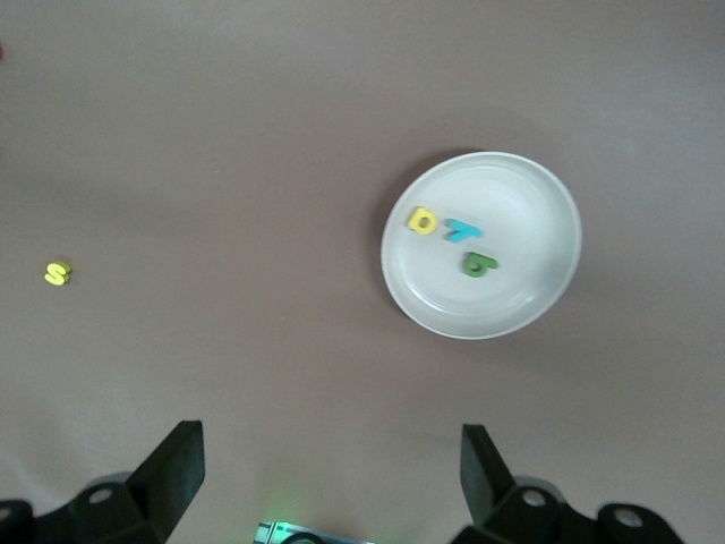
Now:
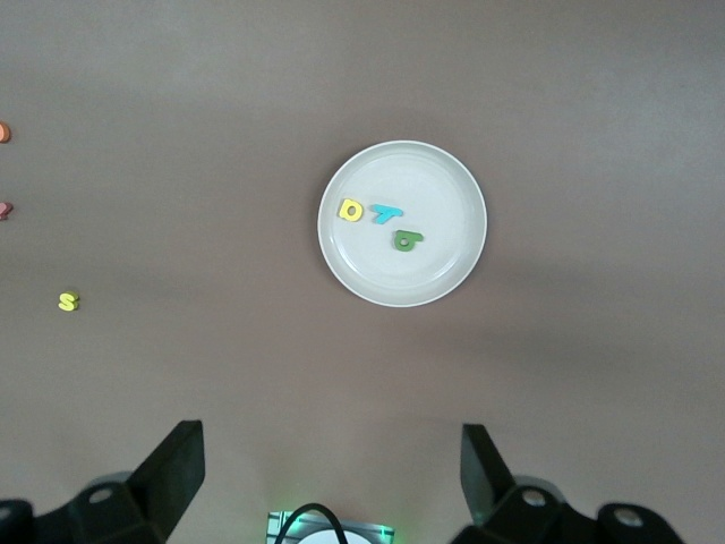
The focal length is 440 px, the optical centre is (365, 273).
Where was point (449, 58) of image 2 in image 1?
[579, 61]
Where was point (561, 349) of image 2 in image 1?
[609, 399]
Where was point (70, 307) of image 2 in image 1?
[60, 281]
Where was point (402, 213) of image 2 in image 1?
[480, 234]
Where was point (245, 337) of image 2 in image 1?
[268, 341]
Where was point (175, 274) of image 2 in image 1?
[196, 261]
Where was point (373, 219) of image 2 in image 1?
[446, 235]
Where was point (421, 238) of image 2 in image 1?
[495, 265]
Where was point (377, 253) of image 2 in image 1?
[441, 273]
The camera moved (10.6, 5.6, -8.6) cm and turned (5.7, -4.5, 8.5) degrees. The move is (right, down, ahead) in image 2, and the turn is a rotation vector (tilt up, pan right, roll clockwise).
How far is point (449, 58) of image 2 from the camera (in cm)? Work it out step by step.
In image 1: (579, 61)
Lens distortion: small
Corrected for the turn = (579, 61) rotated by (-5.7, 4.5, -8.5) degrees = (581, 75)
Disparity in x = 581 - 449 = 132 px
Pixels from centre = 581 - 365 = 216 px
Depth = (focal length * move right - pixels from centre * move ahead) / disparity = (440 * 10.6 - 216 * (-8.6)) / 132 = (4664 - (-1857.6)) / 132 = 6521.6 / 132 = 49.4 cm
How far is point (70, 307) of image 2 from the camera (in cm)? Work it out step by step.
In image 1: (60, 281)
Lens distortion: small
Corrected for the turn = (60, 281) rotated by (-5.7, 4.5, -8.5) degrees = (113, 364)
Disparity in y = 364 - 307 = 57 px
Pixels from centre = 364 - 273 = 91 px
Depth = (focal length * move down - pixels from centre * move ahead) / disparity = (440 * 5.6 - 91 * (-8.6)) / 57 = (2464 - (-782.6)) / 57 = 3246.6 / 57 = 57.0 cm
